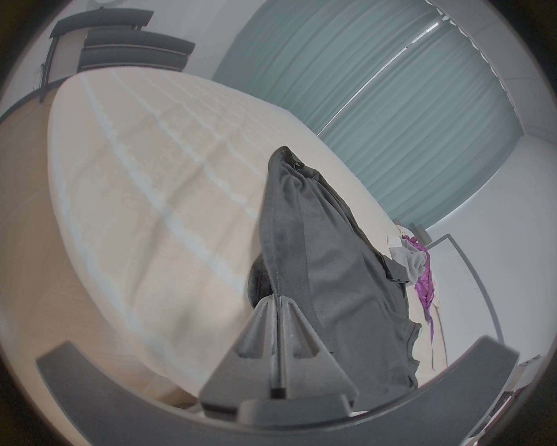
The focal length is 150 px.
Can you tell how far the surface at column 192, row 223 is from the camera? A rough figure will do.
approximately 5 in
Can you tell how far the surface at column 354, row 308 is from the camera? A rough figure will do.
approximately 7 in
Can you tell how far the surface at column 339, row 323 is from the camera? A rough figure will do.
approximately 6 in
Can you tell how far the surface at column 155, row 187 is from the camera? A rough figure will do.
approximately 4 in
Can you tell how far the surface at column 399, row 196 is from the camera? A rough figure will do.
approximately 55 in
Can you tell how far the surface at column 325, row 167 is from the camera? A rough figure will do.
approximately 21 in
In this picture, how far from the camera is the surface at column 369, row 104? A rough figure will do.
approximately 42 in
